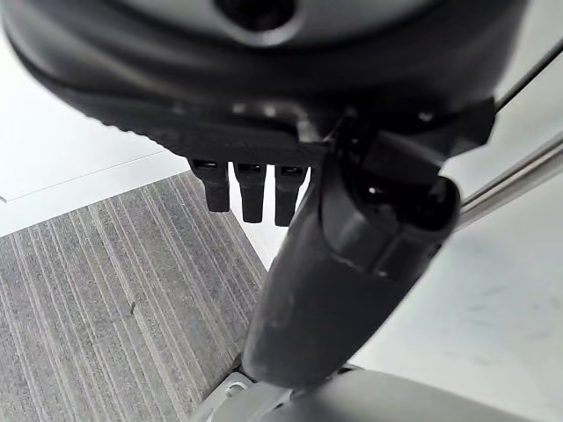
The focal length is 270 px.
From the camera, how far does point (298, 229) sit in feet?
0.214

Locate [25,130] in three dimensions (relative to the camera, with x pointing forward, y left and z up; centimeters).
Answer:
(42.1, 43.5, 14.9)

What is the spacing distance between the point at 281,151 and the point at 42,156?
1.993 ft

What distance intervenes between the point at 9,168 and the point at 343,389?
650 millimetres

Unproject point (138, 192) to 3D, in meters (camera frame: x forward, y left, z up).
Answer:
(0.683, 0.402, 0.078)

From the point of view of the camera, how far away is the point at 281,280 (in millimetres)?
72

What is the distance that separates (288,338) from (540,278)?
0.131 metres

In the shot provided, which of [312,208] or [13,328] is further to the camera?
[13,328]

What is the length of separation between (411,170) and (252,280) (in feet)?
2.043

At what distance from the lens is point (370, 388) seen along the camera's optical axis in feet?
0.281

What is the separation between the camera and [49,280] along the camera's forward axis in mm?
584

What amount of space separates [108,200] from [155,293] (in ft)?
0.891

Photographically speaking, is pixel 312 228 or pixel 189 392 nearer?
pixel 312 228

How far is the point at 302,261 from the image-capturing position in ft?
0.212

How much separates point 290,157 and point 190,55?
0.041 metres

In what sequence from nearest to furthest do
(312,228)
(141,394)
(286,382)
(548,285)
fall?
(312,228)
(286,382)
(548,285)
(141,394)

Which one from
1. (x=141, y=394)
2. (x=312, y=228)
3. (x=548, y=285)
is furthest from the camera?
(x=141, y=394)

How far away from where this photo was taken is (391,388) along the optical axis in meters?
0.085

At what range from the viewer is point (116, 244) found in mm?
633

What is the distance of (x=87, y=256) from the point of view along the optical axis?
2.020 ft

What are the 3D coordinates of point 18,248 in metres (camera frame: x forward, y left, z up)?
(0.596, 0.631, -0.059)

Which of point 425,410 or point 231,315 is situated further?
point 231,315

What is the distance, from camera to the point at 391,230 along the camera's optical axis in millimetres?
52
